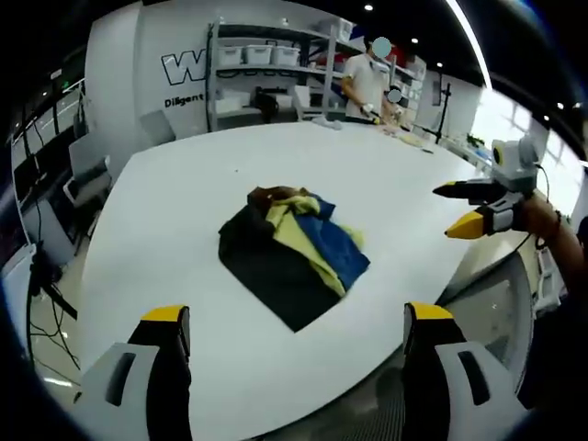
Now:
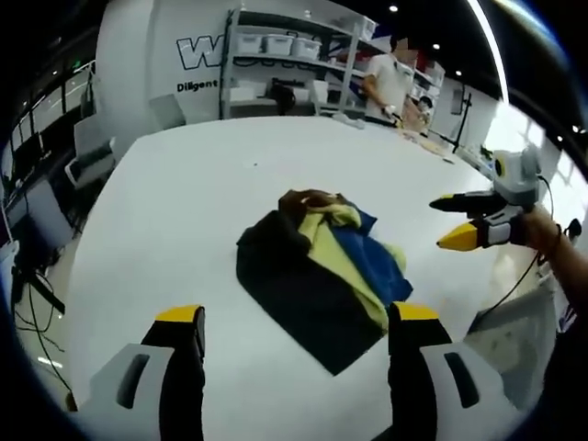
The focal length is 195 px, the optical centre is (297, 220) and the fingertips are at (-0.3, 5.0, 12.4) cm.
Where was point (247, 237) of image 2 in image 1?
[226, 227]
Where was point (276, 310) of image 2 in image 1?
[249, 281]
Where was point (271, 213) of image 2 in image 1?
[245, 207]
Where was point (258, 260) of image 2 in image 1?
[236, 244]
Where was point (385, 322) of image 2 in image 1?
[338, 288]
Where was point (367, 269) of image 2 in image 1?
[322, 245]
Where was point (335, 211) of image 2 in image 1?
[296, 201]
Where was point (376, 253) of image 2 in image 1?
[332, 233]
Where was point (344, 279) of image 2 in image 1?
[303, 254]
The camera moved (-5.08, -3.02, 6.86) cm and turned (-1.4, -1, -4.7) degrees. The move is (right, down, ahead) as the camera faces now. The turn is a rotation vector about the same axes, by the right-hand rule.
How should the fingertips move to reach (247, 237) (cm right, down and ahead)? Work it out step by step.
Same point in image 1: (226, 227)
Lens distortion: small
Corrected for the turn = (226, 227) rotated by (1.4, 1, 4.7) degrees = (230, 217)
Shift in y = 217 - 237 = -20 px
Pixels from centre = 217 - 220 = -3 px
Depth = (focal length * move down - pixels from centre * move ahead) / shift = (195 * (-3.02) - (-3) * 6.86) / (-20) = (-588.9 - (-20.58)) / (-20) = -568.32 / (-20) = 28.4 cm
Right of the camera ≈ -7.5 cm
Down from the camera ≈ 2.6 cm
Offset = (right, down, depth) - fingertips = (-7.5, 2.6, 28.4) - (-0.3, 5.0, 12.4) = (-7.2, -2.4, 16.0) cm
Between the fingers? no
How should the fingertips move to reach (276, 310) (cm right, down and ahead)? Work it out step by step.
Same point in image 1: (249, 281)
Lens distortion: too large to triangulate
Estimated depth ≈ 22.1 cm
Right of the camera ≈ -2.7 cm
Down from the camera ≈ 11.2 cm
Offset = (right, down, depth) - fingertips = (-2.7, 11.2, 22.1) - (-0.3, 5.0, 12.4) = (-2.4, 6.2, 9.7) cm
Between the fingers? no
